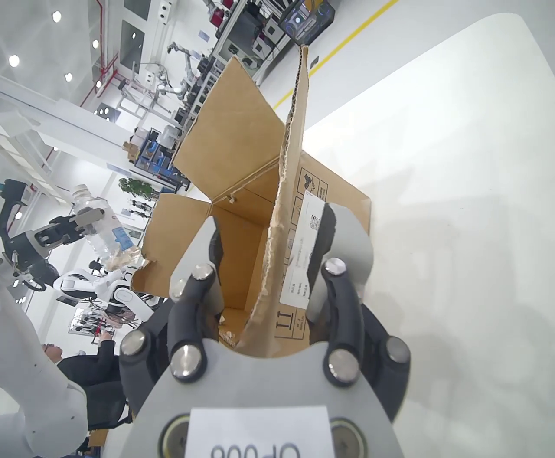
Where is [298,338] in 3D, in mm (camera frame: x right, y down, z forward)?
(27, 130, 222)

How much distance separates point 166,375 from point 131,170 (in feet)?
20.687

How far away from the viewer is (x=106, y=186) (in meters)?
5.930

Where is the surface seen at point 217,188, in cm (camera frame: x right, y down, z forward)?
(-11.1, -5.9, 41.6)

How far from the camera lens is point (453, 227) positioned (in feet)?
0.742

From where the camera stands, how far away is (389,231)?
28.7 centimetres

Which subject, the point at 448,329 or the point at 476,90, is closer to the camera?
the point at 448,329

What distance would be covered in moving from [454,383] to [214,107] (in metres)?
0.405

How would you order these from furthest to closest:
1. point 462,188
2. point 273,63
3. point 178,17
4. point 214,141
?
point 178,17 → point 273,63 → point 214,141 → point 462,188

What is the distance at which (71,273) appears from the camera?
5.269ft

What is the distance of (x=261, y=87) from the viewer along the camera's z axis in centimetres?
330.2

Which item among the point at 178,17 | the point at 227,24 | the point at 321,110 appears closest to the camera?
the point at 321,110

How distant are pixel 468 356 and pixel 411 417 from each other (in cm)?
8.7

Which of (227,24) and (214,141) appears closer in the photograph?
(214,141)

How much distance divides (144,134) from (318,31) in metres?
4.587

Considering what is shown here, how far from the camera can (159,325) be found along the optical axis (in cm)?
7.3

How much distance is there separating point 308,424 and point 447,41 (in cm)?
49.9

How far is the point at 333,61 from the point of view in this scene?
5.953 feet

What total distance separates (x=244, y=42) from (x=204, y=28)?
96.14 inches

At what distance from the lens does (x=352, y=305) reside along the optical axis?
72mm

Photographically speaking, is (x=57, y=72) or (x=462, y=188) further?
(x=57, y=72)

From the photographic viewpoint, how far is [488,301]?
0.181m

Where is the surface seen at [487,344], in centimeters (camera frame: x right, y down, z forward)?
(19.7, 11.7, 17.0)
